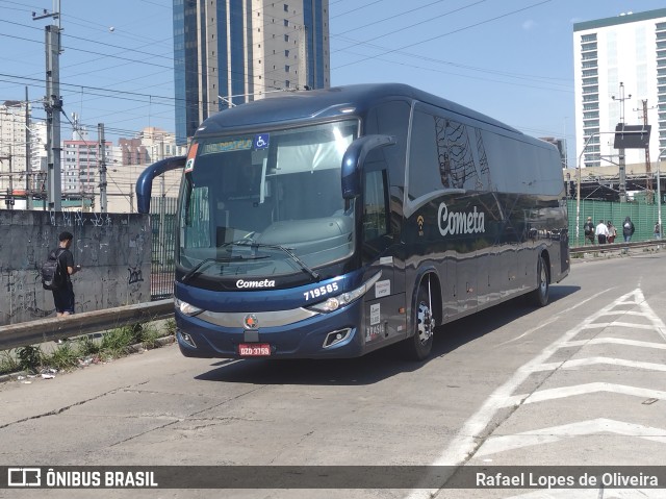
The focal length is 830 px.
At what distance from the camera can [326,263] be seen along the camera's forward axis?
29.2ft

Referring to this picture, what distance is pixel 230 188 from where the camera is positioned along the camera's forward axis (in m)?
9.49

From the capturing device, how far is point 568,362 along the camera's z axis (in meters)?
10.4

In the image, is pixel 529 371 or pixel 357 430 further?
pixel 529 371

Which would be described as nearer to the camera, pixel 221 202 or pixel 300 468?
pixel 300 468

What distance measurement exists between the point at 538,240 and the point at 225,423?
11.1 metres

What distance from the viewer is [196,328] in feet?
31.0

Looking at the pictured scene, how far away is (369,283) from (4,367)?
16.0ft

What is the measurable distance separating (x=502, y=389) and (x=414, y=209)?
2.71m

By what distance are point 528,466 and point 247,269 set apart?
4149 mm

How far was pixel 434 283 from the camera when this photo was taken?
11266 millimetres

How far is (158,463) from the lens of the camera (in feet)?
20.7

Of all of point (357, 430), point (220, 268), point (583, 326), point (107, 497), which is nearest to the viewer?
point (107, 497)

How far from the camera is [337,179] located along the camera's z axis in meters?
9.11

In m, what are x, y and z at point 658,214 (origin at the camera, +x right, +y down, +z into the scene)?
(22.85, -2.49, 58.09)

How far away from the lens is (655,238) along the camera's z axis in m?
55.8

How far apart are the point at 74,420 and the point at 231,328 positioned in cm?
198

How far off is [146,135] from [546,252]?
3538 cm

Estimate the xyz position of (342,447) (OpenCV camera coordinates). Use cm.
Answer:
(8, 159, 667)

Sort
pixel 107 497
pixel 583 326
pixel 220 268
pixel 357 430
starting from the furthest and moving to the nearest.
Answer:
pixel 583 326 → pixel 220 268 → pixel 357 430 → pixel 107 497

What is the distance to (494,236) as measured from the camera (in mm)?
14188

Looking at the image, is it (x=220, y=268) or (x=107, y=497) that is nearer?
(x=107, y=497)

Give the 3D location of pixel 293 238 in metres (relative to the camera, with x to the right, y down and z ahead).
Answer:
(-0.43, -0.12, 9.02)
